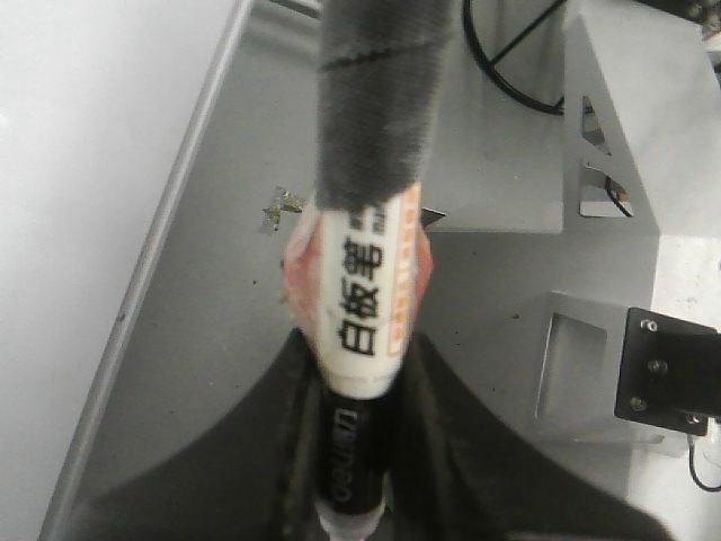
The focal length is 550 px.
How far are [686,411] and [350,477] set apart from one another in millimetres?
306

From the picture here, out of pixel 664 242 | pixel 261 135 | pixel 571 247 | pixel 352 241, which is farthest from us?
pixel 261 135

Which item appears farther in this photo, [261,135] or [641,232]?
[261,135]

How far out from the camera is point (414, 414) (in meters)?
0.094

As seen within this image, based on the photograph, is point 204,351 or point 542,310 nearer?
point 542,310

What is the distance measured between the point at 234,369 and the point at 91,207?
2.530 ft

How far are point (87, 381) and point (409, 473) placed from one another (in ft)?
1.091

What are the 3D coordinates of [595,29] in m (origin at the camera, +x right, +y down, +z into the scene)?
(0.173, -0.160, 0.413)

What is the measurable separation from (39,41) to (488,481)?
0.319m

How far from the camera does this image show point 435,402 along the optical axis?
9.0cm

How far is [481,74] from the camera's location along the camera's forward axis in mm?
1286

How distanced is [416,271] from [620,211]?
1.639ft

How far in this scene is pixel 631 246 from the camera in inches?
20.83

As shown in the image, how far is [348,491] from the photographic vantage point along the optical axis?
4.41 inches

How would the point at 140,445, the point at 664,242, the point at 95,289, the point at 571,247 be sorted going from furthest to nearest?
the point at 140,445, the point at 571,247, the point at 664,242, the point at 95,289

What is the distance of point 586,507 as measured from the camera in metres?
0.063

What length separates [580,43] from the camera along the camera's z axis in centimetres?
42.3

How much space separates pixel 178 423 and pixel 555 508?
1.072 m

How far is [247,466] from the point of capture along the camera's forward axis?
0.069 meters

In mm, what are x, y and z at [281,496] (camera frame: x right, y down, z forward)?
(-9, 27, 61)

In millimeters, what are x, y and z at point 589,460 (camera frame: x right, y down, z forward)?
(200, 188, 488)

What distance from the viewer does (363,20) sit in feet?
0.253

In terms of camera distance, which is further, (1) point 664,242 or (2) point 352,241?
(1) point 664,242
